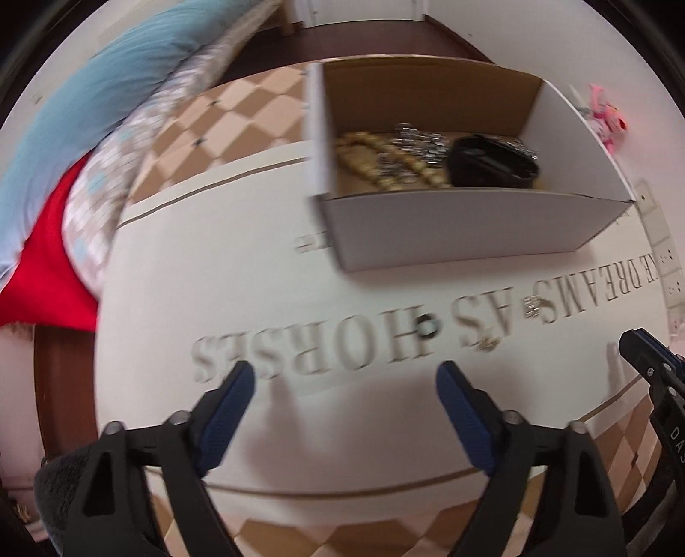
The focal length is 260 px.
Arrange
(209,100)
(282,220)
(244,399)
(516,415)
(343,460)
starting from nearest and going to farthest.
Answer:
1. (516,415)
2. (244,399)
3. (343,460)
4. (282,220)
5. (209,100)

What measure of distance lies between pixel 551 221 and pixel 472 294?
0.207 ft

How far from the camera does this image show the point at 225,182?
0.19 metres

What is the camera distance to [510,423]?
0.06 m

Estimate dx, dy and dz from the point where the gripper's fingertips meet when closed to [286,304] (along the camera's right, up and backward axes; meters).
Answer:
(-0.033, 0.027, -0.020)

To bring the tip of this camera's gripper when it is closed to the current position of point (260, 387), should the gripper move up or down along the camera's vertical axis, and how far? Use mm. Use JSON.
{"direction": "down", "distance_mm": 20}

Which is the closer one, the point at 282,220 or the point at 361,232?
the point at 361,232

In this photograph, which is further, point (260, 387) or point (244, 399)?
point (260, 387)

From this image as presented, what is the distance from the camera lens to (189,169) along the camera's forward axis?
199 millimetres

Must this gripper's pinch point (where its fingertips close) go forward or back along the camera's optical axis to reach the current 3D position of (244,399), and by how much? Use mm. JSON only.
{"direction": "back", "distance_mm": 30}

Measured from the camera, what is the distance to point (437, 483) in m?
0.11

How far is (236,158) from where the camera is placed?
0.633 feet

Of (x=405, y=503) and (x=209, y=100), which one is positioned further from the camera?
(x=209, y=100)

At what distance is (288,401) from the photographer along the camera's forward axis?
134 millimetres

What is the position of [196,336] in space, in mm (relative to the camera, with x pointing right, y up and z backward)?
(-96, -30, -150)

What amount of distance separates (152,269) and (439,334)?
214 millimetres

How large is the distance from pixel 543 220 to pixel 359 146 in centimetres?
13.8

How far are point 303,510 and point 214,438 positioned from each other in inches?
3.69

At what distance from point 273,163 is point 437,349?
177mm

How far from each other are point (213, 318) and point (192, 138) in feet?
0.69

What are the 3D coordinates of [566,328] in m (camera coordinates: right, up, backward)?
(0.145, -0.024, -0.125)

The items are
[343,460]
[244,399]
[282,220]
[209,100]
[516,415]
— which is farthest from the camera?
[209,100]

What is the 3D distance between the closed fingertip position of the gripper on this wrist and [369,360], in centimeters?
1.5

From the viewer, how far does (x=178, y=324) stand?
154mm

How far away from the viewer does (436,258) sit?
141mm

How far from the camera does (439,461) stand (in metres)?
0.12

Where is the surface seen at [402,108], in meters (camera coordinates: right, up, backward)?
(0.043, 0.134, -0.156)
